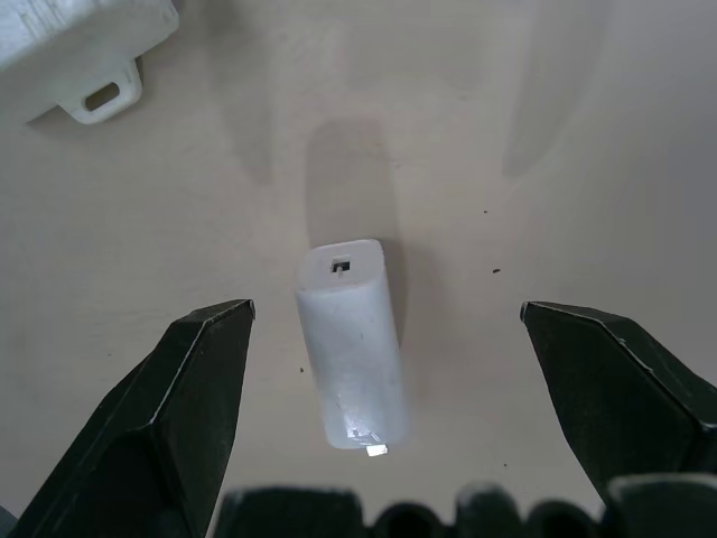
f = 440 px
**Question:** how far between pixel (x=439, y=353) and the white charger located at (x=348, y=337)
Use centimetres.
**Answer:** 5.4 centimetres

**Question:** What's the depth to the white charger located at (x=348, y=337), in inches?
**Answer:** 4.4 inches

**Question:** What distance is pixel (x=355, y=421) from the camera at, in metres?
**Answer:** 0.120 metres

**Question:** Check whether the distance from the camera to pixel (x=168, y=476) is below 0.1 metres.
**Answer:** yes

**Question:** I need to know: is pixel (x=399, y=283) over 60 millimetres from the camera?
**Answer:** yes

